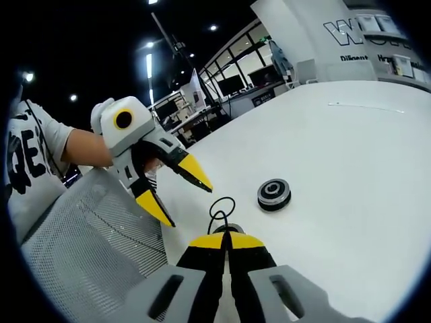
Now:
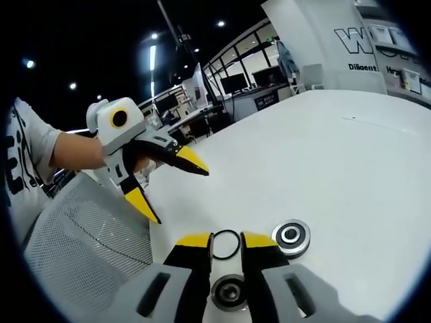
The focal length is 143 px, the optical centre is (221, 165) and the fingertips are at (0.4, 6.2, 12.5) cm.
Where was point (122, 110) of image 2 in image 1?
[126, 110]
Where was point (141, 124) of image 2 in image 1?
[148, 123]
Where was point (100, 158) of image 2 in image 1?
[109, 158]
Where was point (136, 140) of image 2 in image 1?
[144, 141]
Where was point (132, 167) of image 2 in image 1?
[142, 167]
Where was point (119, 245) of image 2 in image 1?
[132, 232]
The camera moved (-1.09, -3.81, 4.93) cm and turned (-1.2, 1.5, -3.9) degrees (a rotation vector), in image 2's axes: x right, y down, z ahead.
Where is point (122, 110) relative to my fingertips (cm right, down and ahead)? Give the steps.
Match in image 1: (126, 110)
Lens distortion: too large to triangulate
Depth ≈ 14.8 cm
Right of the camera ≈ -13.4 cm
Down from the camera ≈ -7.5 cm
From the fingertips = (right, down, depth) - fingertips = (-13.4, -7.5, 14.8) - (0.4, 6.2, 12.5) = (-13.8, -13.7, 2.3) cm
Between the fingers? no
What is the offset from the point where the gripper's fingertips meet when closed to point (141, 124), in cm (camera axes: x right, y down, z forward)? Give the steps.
Match in image 1: (148, 123)
Lens distortion: too large to triangulate
Depth ≈ 18.7 cm
Right of the camera ≈ -12.1 cm
Down from the camera ≈ -6.3 cm
From the fingertips = (right, down, depth) - fingertips = (-12.1, -6.3, 18.7) - (0.4, 6.2, 12.5) = (-12.5, -12.5, 6.2) cm
Between the fingers? no
